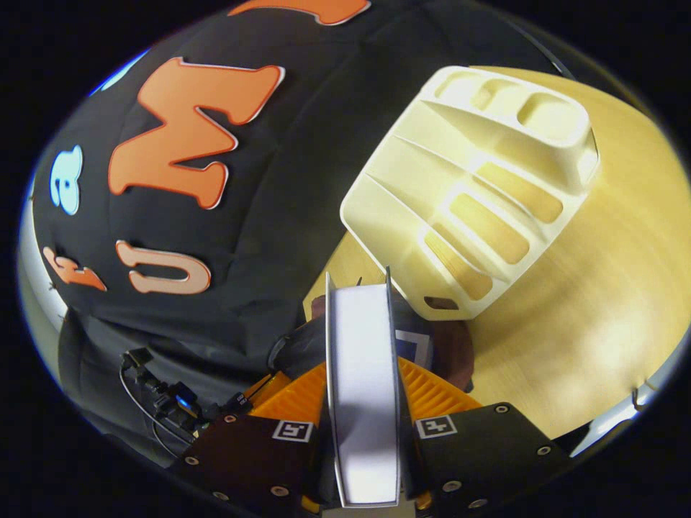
(1) I'm trying to tell which is farther from the camera, pixel x=517, y=398 or pixel x=363, y=96. Answer in a sentence.
Solution: Pixel x=363, y=96 is more distant.
(2) Of pixel x=516, y=125 and pixel x=491, y=243, which one is farther from the camera? Tell me briefly.
Solution: Pixel x=491, y=243.
(3) Need depth of pixel x=494, y=355 from the camera. Tell me briefly.
Solution: About 26.6cm from the camera.
(4) Give the depth of pixel x=420, y=425 relative to the camera. Tell me briefly.
Solution: Depth: 6.0cm.
(5) From this vantage point, how far off is pixel x=409, y=193? Tell me briefly.
Solution: Maybe 37.6cm.
